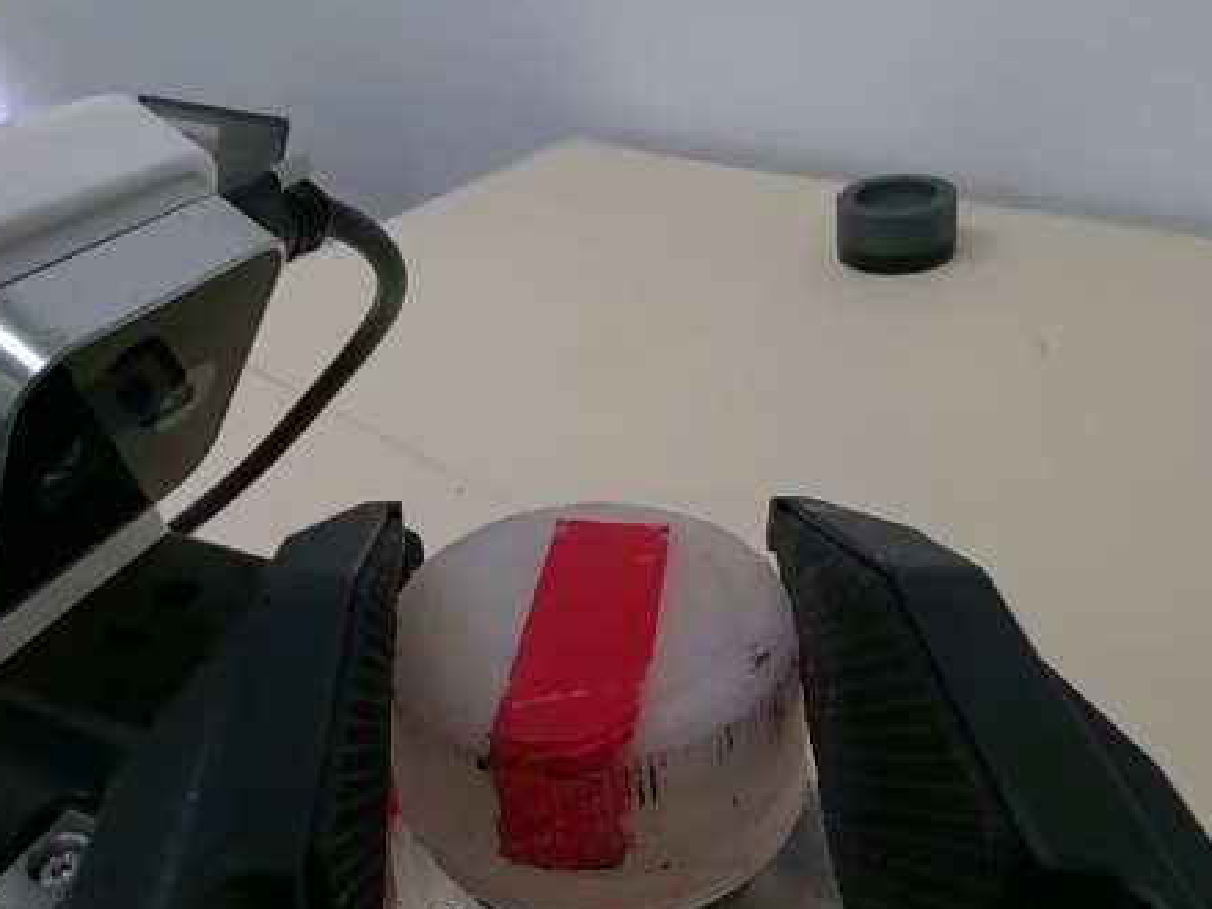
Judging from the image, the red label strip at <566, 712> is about 1.3 inches long.
